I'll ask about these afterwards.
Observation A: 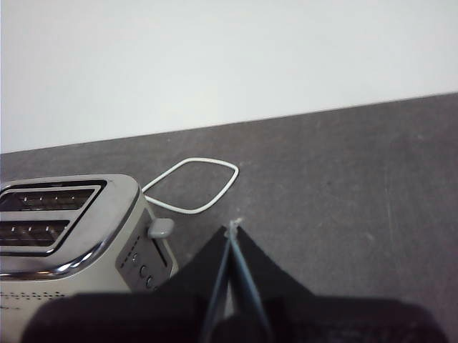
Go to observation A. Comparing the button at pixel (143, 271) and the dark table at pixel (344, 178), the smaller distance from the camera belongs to the button.
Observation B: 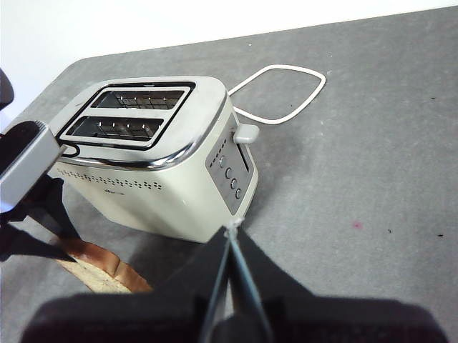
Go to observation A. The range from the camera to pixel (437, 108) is 27.4 in.
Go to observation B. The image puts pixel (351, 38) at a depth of 26.5 in.
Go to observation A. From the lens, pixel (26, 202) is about 16.9 in away.
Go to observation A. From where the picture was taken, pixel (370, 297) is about 15.8 in away.
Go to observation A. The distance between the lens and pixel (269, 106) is 31.3 in.
